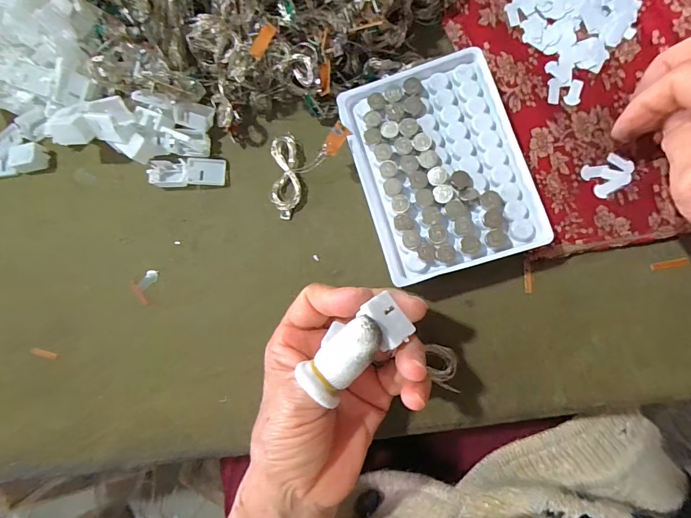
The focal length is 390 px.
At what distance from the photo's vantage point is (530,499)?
259 millimetres

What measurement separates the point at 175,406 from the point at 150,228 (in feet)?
0.439

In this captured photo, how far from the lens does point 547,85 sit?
0.265 metres

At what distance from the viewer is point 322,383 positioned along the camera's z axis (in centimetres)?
19.0

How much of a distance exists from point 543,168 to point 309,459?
22.7 cm

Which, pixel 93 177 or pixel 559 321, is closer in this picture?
pixel 559 321

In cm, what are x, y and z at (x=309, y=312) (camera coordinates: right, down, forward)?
(-2.1, 3.1, 22.7)

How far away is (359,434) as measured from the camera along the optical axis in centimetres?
21.8

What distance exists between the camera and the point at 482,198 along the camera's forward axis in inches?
9.22

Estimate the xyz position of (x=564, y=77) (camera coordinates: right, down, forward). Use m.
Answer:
(0.145, -0.121, 0.265)

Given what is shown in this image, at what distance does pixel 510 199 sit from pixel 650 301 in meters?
0.115

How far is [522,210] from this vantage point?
0.236 meters

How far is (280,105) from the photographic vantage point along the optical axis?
11.56 inches

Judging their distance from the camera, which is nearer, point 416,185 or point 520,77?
point 416,185

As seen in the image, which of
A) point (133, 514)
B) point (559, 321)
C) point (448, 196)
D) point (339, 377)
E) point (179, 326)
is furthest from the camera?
point (133, 514)

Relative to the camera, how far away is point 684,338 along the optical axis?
25.1 centimetres

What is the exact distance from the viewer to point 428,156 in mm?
240

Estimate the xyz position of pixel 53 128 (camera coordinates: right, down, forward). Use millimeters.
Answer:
(-207, -93, 270)

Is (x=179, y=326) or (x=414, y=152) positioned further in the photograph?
(x=179, y=326)

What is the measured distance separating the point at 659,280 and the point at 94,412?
402mm

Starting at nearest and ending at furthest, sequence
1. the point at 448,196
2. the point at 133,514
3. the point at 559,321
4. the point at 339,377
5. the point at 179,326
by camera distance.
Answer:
the point at 339,377 → the point at 448,196 → the point at 559,321 → the point at 179,326 → the point at 133,514

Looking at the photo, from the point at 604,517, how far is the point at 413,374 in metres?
0.180

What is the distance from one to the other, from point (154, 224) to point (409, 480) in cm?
27.6
